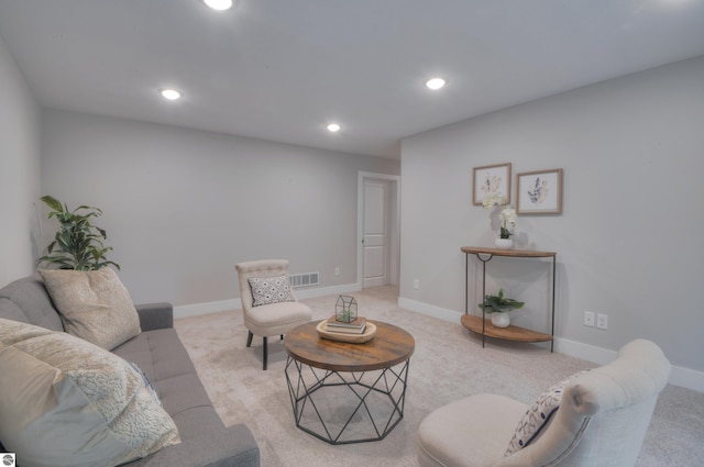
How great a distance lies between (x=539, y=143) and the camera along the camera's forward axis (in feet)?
10.4

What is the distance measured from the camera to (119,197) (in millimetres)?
3770

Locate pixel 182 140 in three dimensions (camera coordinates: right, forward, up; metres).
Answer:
(-2.15, 4.12, 1.18)

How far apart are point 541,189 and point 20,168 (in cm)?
447

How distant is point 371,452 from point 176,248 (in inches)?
136

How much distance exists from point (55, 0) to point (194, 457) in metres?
2.38

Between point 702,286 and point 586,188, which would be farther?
point 586,188

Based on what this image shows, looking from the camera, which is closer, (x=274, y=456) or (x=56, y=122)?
(x=274, y=456)

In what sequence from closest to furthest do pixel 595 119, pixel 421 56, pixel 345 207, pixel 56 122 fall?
1. pixel 421 56
2. pixel 595 119
3. pixel 56 122
4. pixel 345 207

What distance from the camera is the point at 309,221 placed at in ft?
17.2

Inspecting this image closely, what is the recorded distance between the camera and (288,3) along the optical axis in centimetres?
179

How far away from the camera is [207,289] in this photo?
433 cm

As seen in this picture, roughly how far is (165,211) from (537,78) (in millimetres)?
4203

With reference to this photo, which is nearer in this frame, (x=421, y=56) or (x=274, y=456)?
(x=274, y=456)

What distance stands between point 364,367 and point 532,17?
2200mm

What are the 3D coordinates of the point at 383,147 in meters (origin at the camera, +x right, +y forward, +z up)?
(0.50, 5.21, 1.37)

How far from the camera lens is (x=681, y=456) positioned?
5.65 ft

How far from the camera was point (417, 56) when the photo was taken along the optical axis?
2344 millimetres

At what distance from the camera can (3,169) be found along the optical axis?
2115 mm

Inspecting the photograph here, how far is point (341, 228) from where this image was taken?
219 inches

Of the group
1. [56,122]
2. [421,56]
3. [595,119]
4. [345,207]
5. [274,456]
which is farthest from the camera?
[345,207]

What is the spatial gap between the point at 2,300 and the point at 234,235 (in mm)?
3147

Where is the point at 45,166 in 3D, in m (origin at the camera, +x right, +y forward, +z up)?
(-3.21, 3.41, 0.70)
